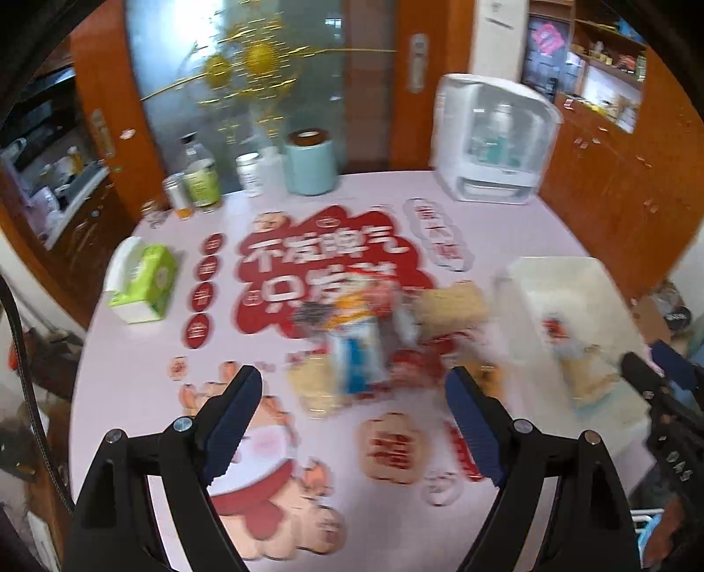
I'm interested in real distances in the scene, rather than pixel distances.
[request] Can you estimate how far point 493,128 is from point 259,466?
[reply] 0.723 m.
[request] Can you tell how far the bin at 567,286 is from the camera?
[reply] 0.399 m.
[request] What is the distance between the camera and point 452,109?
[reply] 0.430 m.
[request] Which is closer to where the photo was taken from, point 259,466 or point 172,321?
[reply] Point 259,466.
